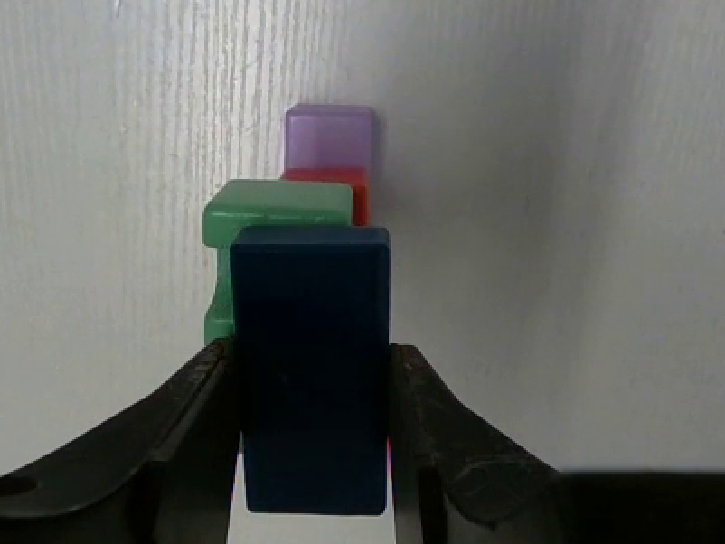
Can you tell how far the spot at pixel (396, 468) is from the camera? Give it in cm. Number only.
12.8
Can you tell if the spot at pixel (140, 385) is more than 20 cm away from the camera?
yes
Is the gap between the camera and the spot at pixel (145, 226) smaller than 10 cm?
no
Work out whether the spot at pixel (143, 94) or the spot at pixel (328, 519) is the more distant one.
spot at pixel (328, 519)
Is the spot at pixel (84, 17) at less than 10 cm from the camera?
no
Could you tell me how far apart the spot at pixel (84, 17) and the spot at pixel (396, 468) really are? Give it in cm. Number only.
21.5
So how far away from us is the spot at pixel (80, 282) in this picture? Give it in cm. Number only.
29.1
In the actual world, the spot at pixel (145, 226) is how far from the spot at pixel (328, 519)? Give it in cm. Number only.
15.6
